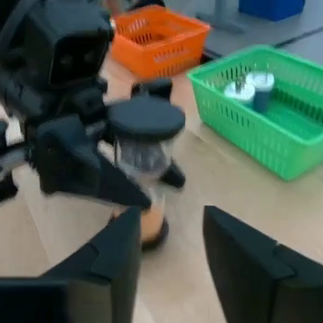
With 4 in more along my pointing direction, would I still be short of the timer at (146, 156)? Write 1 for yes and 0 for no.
0

